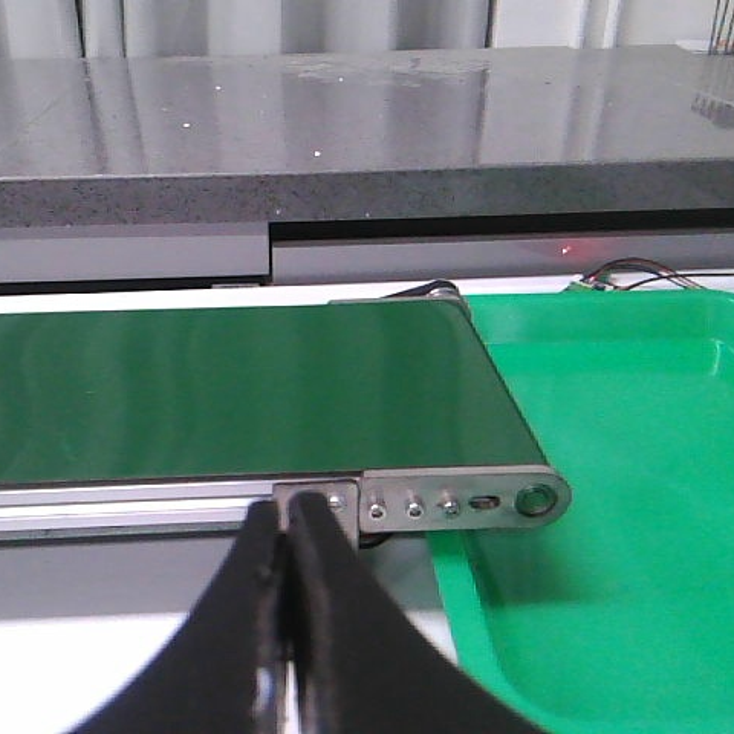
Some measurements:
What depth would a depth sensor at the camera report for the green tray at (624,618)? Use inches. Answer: 12.1 in
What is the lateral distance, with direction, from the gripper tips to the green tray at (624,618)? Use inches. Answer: Right: 5.3 in
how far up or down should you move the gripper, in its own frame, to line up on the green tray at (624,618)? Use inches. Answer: Down: 5.5 in
